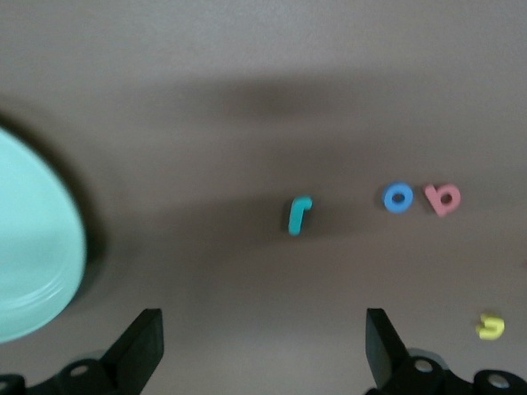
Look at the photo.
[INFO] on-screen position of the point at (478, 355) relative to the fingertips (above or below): Below.
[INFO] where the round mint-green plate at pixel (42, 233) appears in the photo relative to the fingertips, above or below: Above.
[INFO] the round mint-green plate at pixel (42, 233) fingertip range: 21.3 centimetres.
